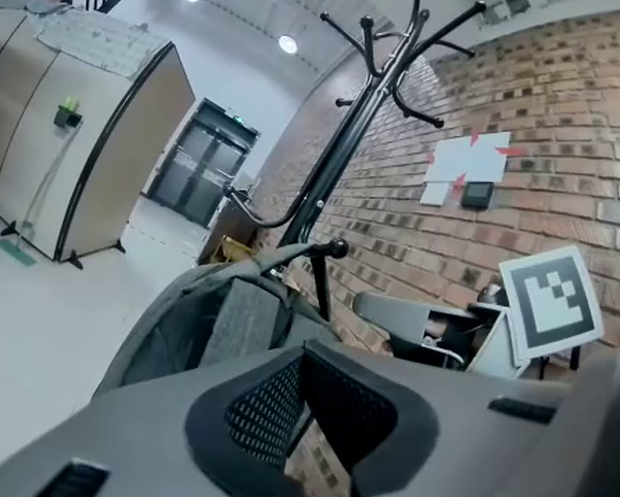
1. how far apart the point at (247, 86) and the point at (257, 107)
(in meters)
around 0.60 m
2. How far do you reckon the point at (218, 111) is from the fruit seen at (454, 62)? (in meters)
I can't see the fruit here.
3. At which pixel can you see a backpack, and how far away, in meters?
(201, 328), 0.17 m
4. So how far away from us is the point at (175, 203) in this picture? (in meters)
around 4.42 m
